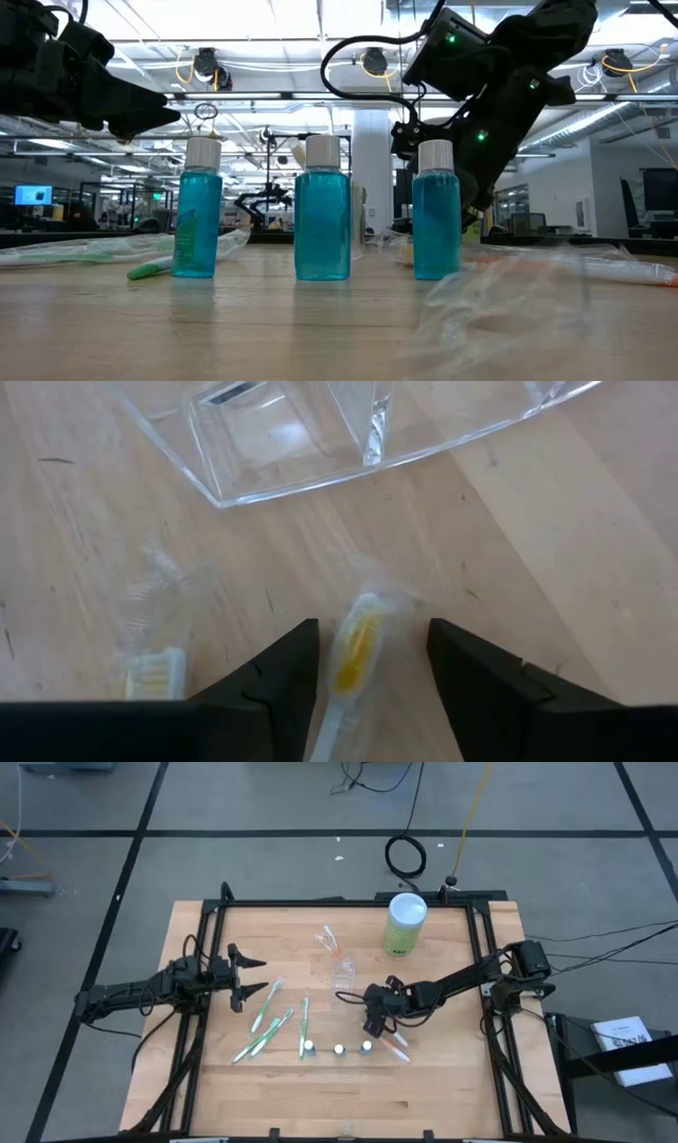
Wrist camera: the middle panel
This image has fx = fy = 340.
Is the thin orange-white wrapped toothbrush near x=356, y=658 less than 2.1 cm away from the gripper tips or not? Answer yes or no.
yes
